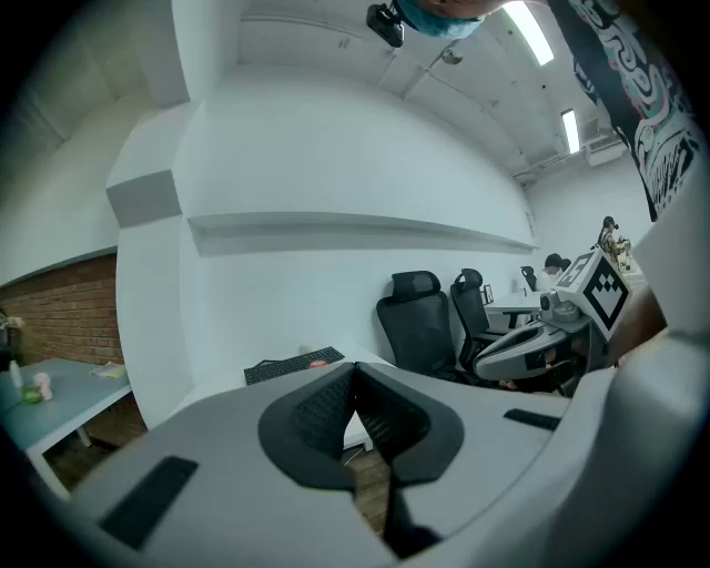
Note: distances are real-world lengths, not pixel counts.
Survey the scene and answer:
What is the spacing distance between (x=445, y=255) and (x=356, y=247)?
0.837 m

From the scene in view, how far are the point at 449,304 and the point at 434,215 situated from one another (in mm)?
701

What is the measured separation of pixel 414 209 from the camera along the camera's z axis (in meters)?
1.032

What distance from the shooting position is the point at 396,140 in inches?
41.21

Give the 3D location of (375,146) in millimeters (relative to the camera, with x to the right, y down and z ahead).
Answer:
(134, -938, 960)

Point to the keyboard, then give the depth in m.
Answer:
[294, 366], 0.669 m

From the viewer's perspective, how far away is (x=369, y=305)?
1.040 metres

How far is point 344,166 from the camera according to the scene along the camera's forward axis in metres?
0.860

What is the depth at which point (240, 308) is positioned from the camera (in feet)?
2.499

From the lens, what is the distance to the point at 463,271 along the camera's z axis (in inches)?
46.81

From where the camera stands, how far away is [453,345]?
1042 millimetres

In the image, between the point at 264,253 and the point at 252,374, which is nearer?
the point at 252,374

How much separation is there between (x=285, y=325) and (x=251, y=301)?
222 millimetres

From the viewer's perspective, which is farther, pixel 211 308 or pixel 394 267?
pixel 394 267

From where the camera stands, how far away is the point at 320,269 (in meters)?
0.937

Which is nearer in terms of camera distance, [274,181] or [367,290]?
[274,181]

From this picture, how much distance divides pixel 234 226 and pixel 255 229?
0.116 meters

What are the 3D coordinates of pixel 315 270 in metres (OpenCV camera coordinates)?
(-0.228, -0.075, 0.927)
